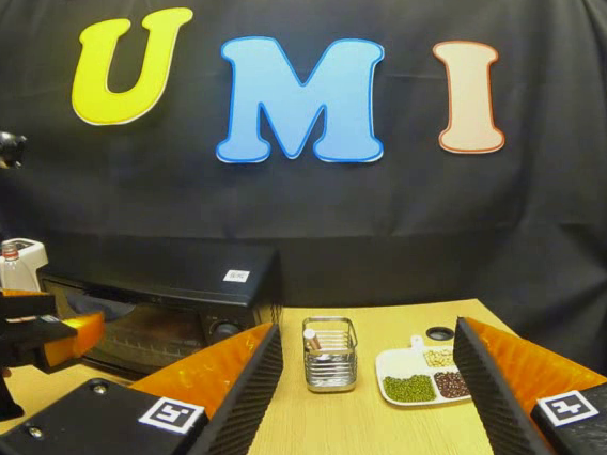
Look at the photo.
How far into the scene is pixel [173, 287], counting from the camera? Its depth is about 0.400 m.
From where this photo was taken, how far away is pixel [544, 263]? It's 0.671 m away.
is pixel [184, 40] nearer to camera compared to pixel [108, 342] No.
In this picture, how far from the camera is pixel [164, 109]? Roughly 0.658 m.
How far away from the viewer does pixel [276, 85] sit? 0.645 m or so.
